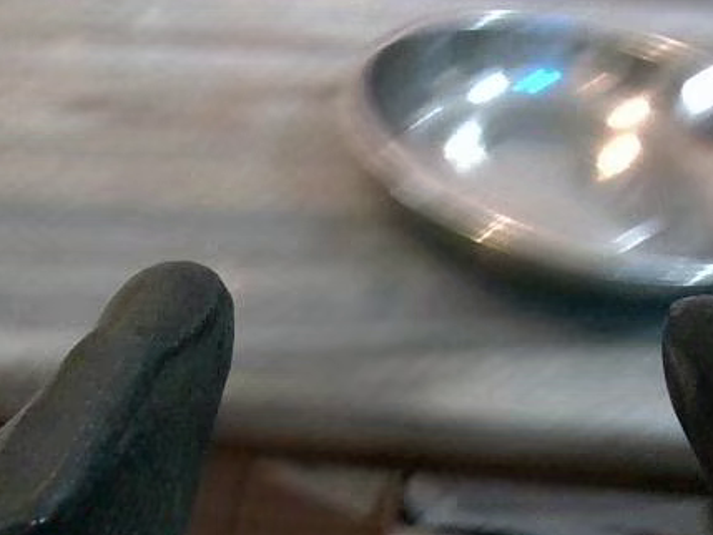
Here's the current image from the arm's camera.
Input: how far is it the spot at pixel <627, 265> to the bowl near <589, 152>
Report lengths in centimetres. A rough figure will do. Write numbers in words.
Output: Ten centimetres.
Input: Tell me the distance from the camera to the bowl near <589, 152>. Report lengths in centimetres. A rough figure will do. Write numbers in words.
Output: Twenty-four centimetres.
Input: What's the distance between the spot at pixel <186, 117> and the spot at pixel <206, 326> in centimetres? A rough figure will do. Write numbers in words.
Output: Eighteen centimetres.
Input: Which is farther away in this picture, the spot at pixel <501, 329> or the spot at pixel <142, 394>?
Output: The spot at pixel <501, 329>.
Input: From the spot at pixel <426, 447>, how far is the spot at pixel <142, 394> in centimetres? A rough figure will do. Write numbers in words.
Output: Eleven centimetres.
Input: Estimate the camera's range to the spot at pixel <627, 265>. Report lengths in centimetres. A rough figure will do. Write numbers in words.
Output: Sixteen centimetres.
